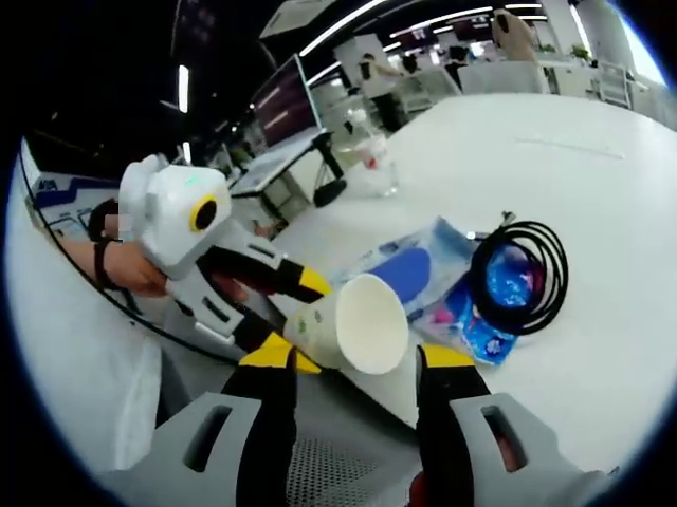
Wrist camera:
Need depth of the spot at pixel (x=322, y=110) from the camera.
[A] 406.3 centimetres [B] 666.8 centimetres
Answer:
A
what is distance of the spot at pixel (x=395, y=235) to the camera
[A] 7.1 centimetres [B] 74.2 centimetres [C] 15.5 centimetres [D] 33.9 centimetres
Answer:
D
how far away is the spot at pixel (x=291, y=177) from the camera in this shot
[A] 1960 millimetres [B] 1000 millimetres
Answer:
A
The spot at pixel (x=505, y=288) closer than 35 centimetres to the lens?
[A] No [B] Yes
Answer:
B
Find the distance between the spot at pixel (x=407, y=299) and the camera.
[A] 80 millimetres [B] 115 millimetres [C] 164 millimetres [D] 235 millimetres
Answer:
D
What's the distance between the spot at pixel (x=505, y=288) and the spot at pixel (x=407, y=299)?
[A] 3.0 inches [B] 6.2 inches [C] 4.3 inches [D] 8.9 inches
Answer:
C
